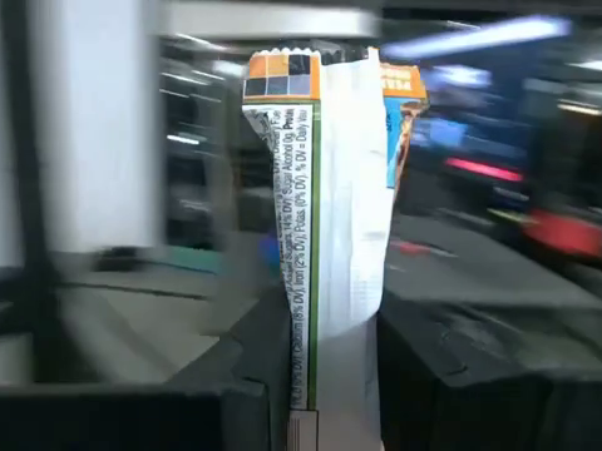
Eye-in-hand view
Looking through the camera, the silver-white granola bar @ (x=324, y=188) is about 3.8 inches away.
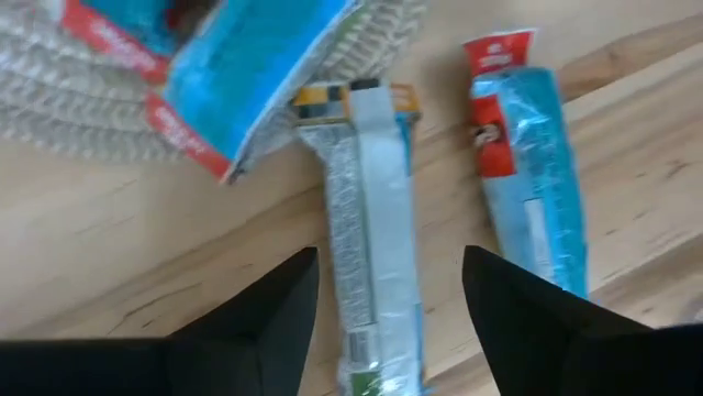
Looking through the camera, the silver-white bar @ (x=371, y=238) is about 4.5 inches away.
